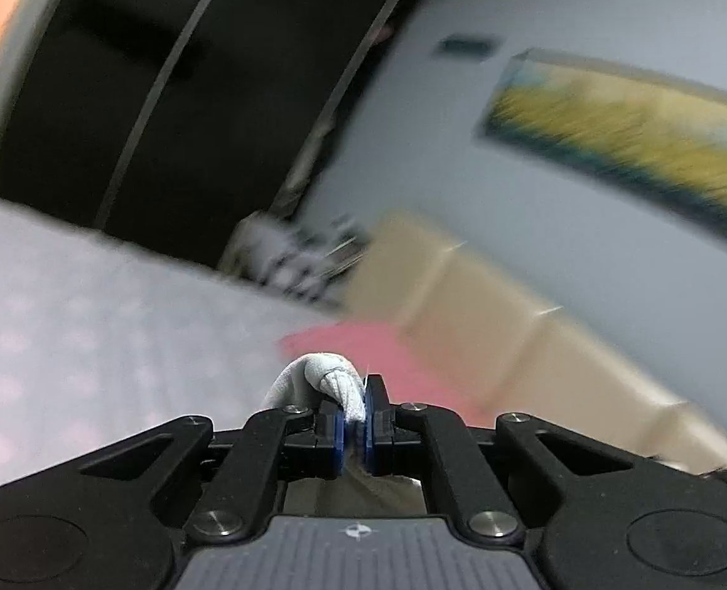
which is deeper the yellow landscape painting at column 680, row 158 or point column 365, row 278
point column 365, row 278
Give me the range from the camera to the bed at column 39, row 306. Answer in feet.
2.8
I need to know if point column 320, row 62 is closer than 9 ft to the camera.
yes
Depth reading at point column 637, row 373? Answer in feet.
3.2
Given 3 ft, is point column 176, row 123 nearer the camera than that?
no
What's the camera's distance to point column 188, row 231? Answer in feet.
7.5
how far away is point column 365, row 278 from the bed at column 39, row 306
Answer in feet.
4.0
